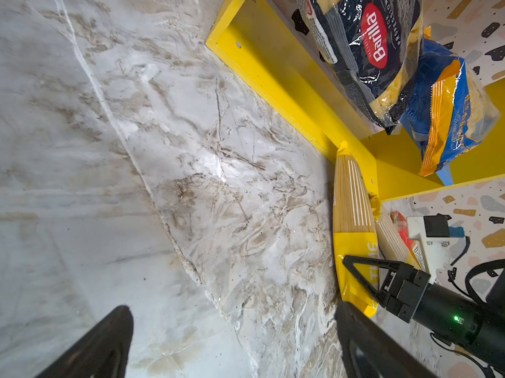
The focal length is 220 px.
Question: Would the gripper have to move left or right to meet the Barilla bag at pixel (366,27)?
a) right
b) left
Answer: a)

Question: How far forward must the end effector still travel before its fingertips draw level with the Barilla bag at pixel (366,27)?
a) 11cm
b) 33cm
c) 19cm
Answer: c)

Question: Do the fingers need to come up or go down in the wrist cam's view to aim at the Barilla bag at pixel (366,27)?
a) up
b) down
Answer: a)

